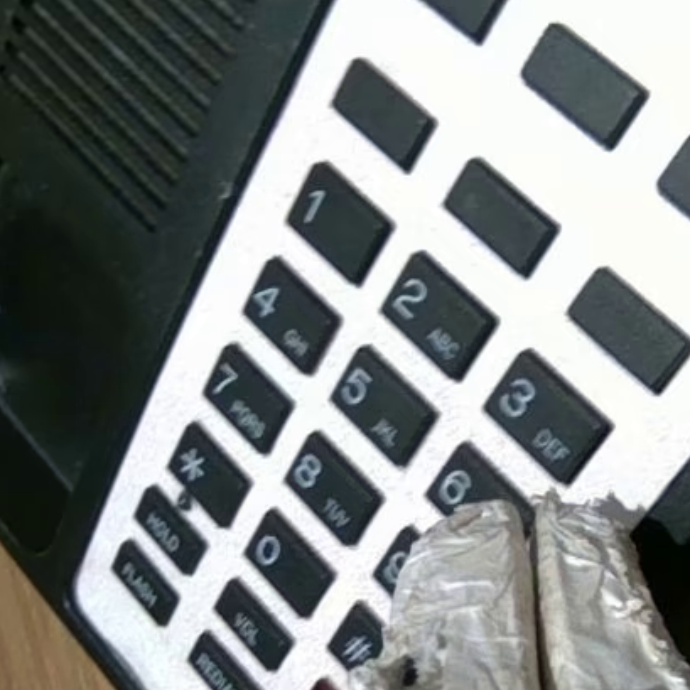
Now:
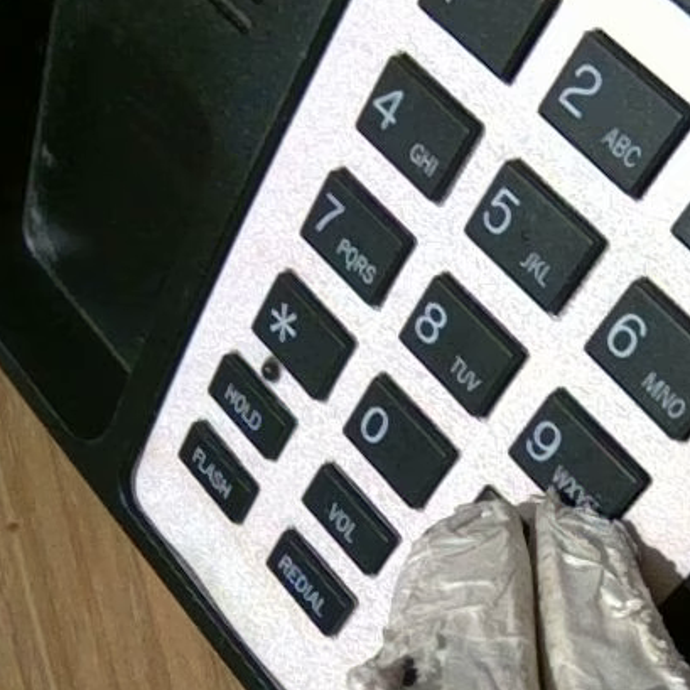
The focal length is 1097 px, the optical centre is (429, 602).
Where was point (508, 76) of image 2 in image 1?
[357, 283]
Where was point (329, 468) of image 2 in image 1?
[235, 582]
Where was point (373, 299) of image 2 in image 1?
[261, 448]
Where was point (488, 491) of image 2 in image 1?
[360, 605]
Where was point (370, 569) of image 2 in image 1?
[271, 666]
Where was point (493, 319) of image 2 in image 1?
[356, 471]
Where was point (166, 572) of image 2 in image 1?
[105, 666]
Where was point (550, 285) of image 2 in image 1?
[397, 446]
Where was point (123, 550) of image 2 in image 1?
[70, 642]
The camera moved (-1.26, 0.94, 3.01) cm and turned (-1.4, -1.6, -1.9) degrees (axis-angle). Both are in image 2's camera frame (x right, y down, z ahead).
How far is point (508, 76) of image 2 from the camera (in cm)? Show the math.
Match in image 1: (357, 283)
Lens distortion: small
Without the rotation = (357, 283) rotated by (1.4, 1.6, 1.9) degrees = (398, 252)
Parallax in y = 252 - 76 = 176 px
Pixels from centre = 252 - 602 = -350 px
Depth = (focal length * move down - pixels from centre * move ahead) / parallax = (1097 * 0.94 - (-350) * 3.01) / 176 = (1031.18 - (-1053.5)) / 176 = 2084.68 / 176 = 11.8 cm
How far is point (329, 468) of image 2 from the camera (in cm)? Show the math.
Match in image 1: (235, 582)
Lens distortion: small
Without the rotation = (235, 582) rotated by (1.4, 1.6, 1.9) degrees = (268, 549)
Parallax in y = 549 - 468 = 81 px
Pixels from centre = 549 - 602 = -53 px
Depth = (focal length * move down - pixels from centre * move ahead) / parallax = (1097 * 0.94 - (-53) * 3.01) / 81 = (1031.18 - (-159.53)) / 81 = 1190.71 / 81 = 14.7 cm
